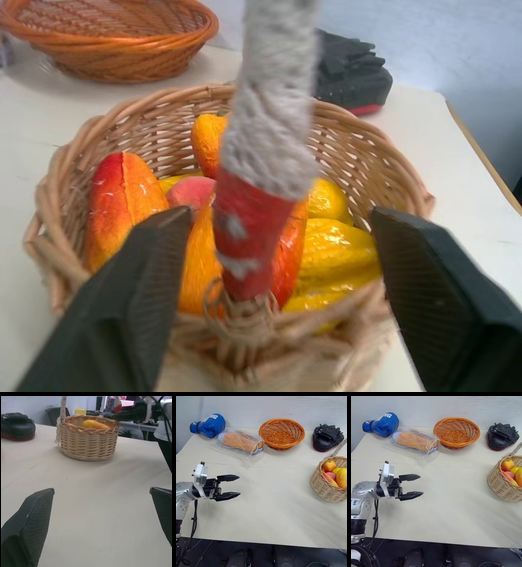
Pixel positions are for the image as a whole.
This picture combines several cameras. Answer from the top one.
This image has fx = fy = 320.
Q1. How far would I have to move to get from the spot at (108, 173) to the spot at (394, 286) in a straight line? Use inches.
A1. 6.6

Q2. Is the distance from the camera to the spot at (130, 128) smaller than the distance from the camera to the spot at (289, 300)? (yes/no)
A2. no

Q3. Compare the spot at (468, 280) with the spot at (108, 173): which one is closer to the camera?
A3. spot at (468, 280)

